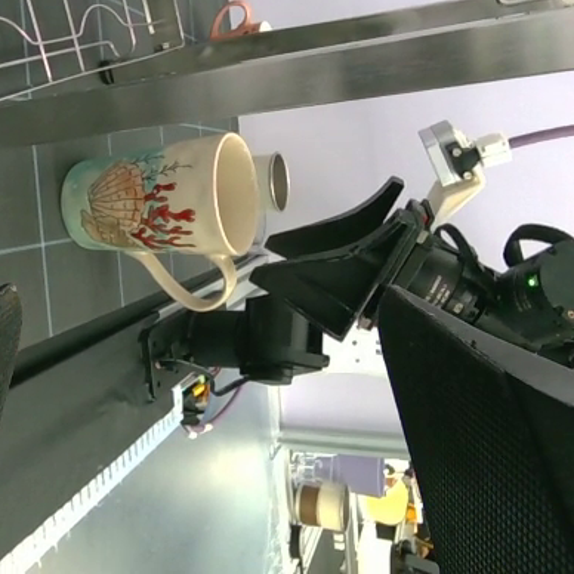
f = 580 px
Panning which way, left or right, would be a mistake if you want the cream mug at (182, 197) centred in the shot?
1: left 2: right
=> 2
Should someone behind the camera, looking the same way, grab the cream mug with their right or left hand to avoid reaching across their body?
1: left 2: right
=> 1
